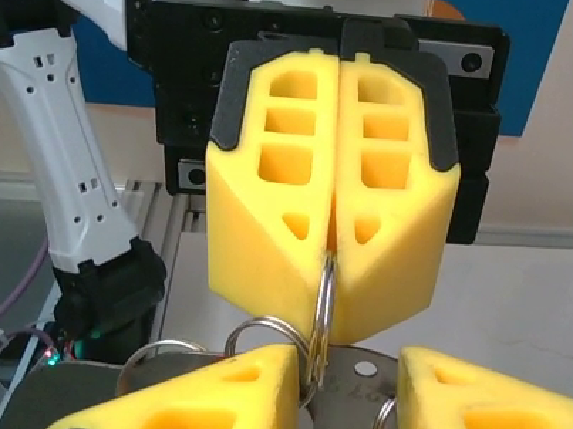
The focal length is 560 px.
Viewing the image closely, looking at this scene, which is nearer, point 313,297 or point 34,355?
point 313,297

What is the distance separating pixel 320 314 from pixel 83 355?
483mm

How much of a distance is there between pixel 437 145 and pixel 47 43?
1.305 ft

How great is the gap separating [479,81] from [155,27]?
0.303 feet

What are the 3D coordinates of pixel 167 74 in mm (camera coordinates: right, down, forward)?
(-32, -38, 154)

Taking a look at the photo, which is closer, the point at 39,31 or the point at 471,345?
the point at 39,31

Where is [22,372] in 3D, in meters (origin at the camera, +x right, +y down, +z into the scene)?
(-0.255, 0.153, 0.581)

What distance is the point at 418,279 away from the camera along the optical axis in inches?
4.18

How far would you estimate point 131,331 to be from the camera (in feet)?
1.759

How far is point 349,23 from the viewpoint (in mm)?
141

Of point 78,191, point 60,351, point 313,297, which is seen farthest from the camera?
point 60,351

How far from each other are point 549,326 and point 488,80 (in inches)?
24.45

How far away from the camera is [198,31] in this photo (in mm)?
146

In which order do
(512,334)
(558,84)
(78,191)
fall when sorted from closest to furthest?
(78,191) < (512,334) < (558,84)

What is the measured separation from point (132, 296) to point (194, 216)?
31.3 cm

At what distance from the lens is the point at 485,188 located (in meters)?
0.163

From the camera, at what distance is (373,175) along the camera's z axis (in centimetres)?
11.1

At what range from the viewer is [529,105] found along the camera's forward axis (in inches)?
30.79

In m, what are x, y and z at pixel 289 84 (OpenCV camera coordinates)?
(0.001, -0.029, 0.125)

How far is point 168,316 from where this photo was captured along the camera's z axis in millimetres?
653

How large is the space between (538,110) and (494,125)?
0.714 meters

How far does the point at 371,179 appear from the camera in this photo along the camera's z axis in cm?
11.2

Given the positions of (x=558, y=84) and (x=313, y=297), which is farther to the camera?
(x=558, y=84)
